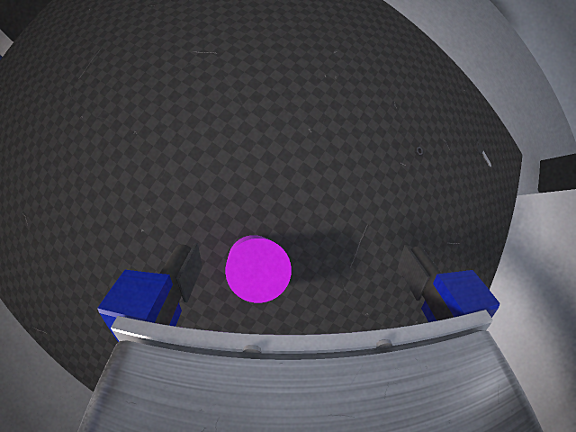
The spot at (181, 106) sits 21.7 cm from the camera.
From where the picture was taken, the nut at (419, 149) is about 27.1 cm away.
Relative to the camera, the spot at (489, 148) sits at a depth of 31.2 cm.
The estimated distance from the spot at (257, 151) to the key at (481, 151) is 35.1 cm.
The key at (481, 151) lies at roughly 30.1 cm from the camera.
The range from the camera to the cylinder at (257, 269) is 17.5 cm.
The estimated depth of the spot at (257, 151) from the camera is 23.2 cm.
